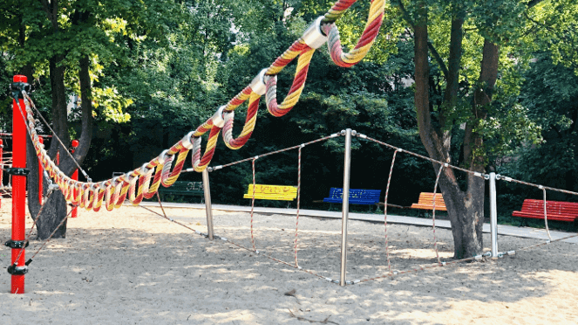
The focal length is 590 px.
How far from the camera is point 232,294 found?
600 cm

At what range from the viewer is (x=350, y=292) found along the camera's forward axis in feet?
20.6

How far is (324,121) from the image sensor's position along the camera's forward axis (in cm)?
1881

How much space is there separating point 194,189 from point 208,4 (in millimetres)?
7427

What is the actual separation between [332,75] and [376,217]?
6412 mm

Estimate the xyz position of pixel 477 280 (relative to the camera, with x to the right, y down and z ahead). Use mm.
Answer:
(2310, 1436, 7367)

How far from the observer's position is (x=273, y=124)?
20.2 metres

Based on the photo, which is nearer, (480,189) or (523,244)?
(480,189)

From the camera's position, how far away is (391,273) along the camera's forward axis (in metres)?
6.93

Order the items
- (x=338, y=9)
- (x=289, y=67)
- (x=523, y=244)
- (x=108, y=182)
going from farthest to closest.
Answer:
(x=289, y=67) > (x=523, y=244) > (x=108, y=182) > (x=338, y=9)

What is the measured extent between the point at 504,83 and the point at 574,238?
4001mm

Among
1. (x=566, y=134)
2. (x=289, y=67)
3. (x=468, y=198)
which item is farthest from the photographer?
(x=289, y=67)

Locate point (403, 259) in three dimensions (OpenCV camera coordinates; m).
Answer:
(1.67, 1.41, 8.74)

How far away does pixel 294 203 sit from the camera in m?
19.0

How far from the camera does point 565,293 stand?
22.2ft

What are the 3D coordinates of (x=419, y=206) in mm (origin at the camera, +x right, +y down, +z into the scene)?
(3120, 1046, 14236)

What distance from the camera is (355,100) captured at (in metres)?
18.7

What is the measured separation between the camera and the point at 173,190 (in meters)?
17.7

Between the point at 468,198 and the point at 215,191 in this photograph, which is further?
the point at 215,191

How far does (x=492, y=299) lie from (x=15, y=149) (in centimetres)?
518

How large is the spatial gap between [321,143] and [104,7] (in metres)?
11.5

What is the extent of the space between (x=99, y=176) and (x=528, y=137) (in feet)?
52.3

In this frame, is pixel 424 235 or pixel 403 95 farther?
pixel 403 95
